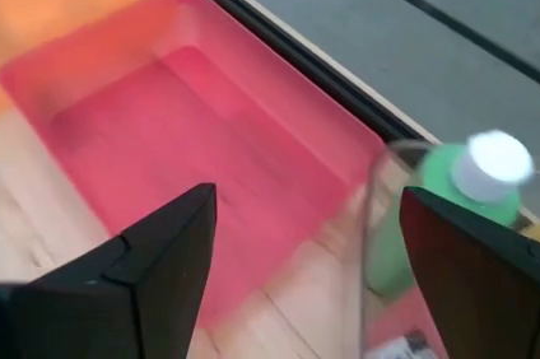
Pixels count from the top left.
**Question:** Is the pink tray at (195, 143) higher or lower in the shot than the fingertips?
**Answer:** Higher.

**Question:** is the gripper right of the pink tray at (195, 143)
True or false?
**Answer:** True.

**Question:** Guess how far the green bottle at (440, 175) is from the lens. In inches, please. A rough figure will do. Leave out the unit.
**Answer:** 8

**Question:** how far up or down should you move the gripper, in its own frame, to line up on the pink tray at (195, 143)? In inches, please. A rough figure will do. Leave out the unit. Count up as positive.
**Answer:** -3

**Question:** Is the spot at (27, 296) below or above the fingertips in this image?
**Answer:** Below.

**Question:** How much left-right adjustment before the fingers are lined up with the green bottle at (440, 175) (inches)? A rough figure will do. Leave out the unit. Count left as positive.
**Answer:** -3

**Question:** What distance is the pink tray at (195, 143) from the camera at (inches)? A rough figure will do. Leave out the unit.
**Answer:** 15

